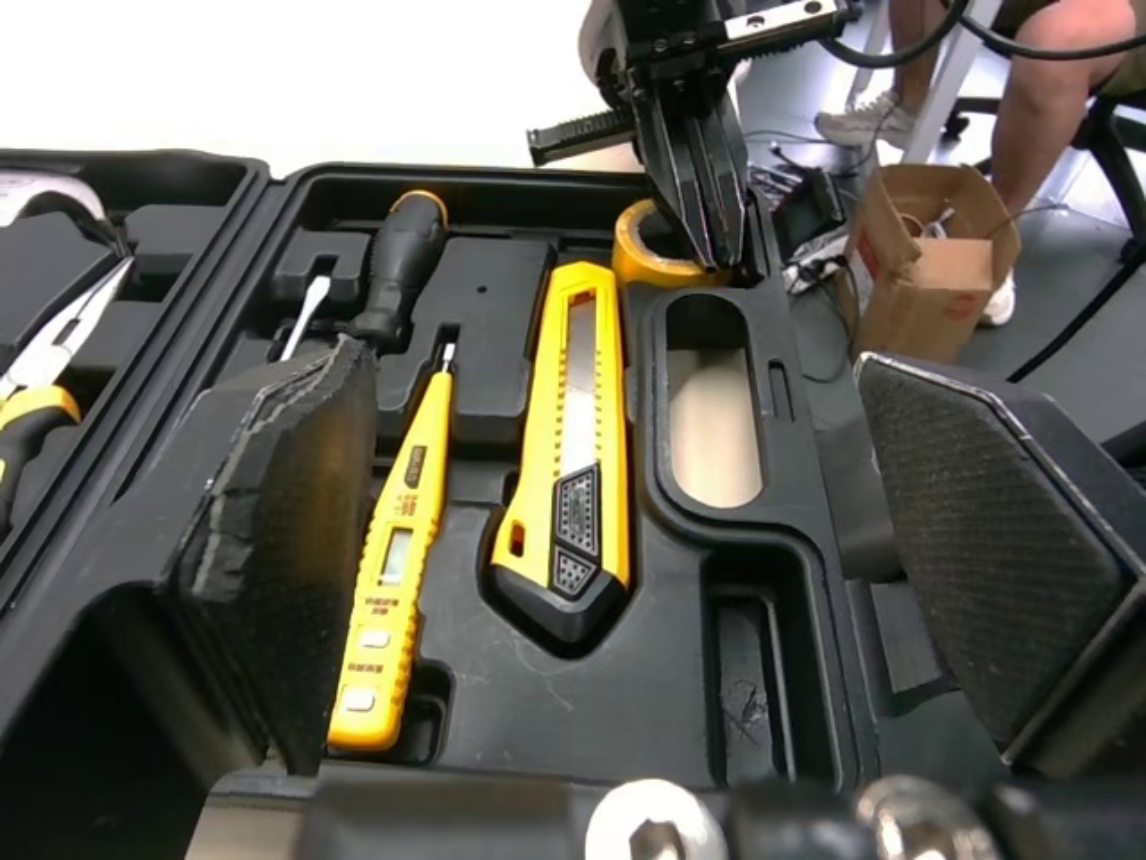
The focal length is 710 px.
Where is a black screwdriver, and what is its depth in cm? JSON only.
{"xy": [407, 246], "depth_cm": 24.7}
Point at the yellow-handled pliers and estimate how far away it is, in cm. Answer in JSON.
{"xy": [38, 407], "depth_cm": 19.6}
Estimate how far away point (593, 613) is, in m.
0.168
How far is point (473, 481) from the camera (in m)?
0.204
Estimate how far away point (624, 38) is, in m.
0.231
